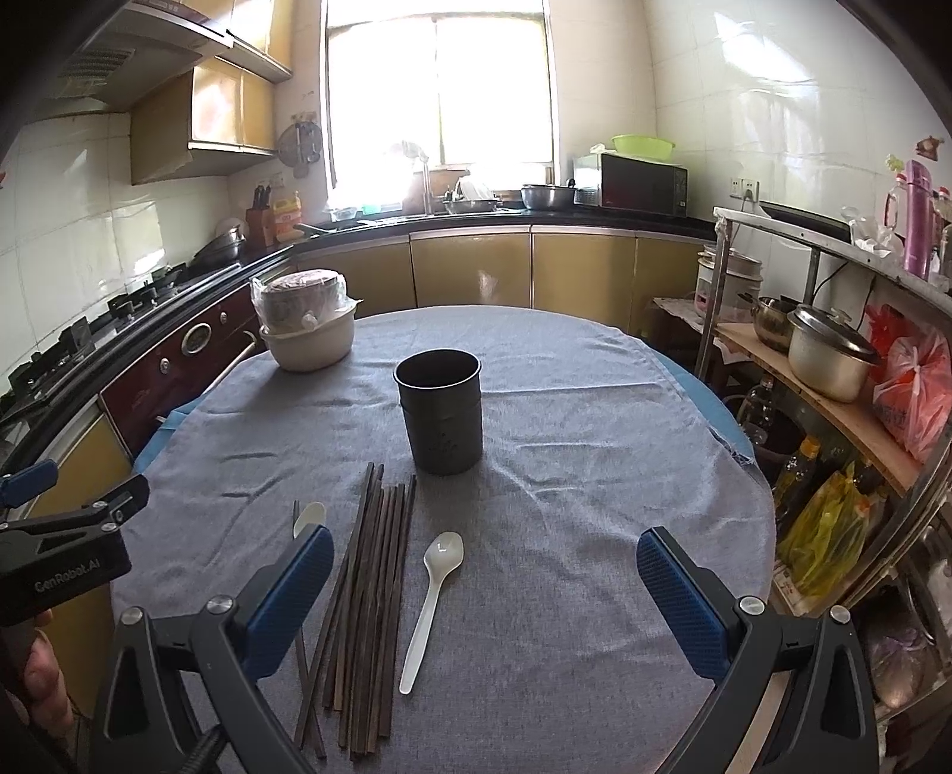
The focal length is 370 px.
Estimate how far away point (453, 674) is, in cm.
20.3
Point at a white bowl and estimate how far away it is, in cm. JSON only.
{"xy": [309, 350], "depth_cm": 54.5}
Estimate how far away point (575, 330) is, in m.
0.661
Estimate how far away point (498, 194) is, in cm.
159.0
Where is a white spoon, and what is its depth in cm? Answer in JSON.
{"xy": [444, 555], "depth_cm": 28.3}
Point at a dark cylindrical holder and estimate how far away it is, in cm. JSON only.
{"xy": [441, 436], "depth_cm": 33.7}
